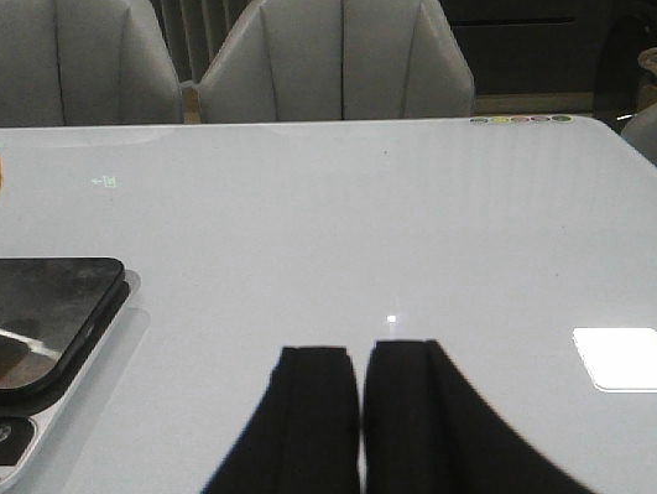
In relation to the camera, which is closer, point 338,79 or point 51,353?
point 51,353

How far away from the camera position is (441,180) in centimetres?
65.8

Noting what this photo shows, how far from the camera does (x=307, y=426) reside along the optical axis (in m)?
0.087

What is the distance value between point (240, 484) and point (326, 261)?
17.41 inches

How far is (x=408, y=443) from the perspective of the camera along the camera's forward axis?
0.086 metres

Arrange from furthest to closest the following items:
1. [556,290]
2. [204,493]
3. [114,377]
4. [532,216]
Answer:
[532,216] → [556,290] → [114,377] → [204,493]

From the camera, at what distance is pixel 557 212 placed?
57.7 centimetres

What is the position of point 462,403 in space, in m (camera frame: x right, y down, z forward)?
(0.019, 0.022, 0.089)

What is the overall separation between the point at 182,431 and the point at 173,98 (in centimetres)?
79.2

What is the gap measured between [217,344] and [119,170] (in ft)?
1.250

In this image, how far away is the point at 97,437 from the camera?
353mm

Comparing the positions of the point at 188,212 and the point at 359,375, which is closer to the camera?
the point at 359,375

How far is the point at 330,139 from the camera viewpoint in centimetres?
79.2

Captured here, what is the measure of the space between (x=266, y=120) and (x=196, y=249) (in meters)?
0.612

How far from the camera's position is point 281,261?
0.519 metres

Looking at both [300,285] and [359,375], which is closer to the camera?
[359,375]

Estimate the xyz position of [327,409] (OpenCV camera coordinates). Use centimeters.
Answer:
(0.0, 2.4, 9.2)

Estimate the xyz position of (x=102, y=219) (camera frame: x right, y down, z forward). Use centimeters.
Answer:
(-22.2, -2.7, 60.8)

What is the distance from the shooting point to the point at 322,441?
0.083 meters

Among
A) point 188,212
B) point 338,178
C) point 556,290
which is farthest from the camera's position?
point 338,178

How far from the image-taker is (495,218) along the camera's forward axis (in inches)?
22.55

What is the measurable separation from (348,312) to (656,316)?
21.8 cm

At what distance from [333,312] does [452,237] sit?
0.154 m
